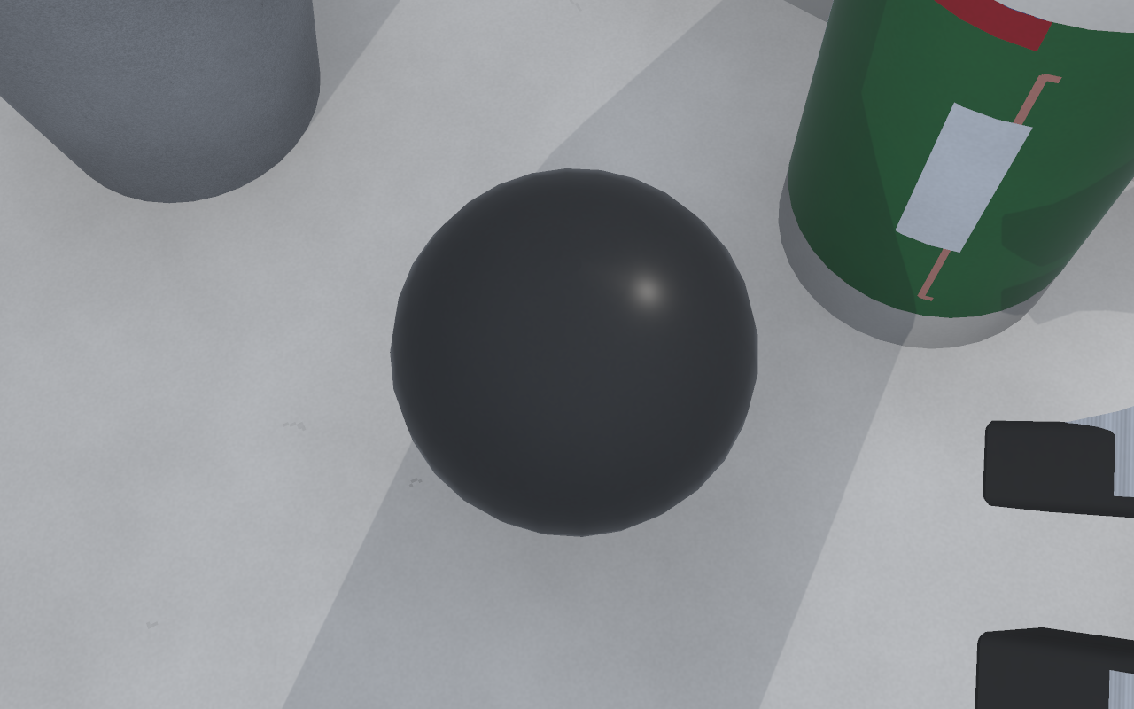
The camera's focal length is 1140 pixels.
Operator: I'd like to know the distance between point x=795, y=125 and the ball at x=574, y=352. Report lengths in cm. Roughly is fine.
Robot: Approx. 12 cm.
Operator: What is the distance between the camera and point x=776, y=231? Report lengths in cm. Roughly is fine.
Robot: Approx. 26 cm.
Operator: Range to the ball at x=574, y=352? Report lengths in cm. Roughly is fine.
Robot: Approx. 18 cm.
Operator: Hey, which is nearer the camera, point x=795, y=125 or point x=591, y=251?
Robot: Point x=591, y=251.
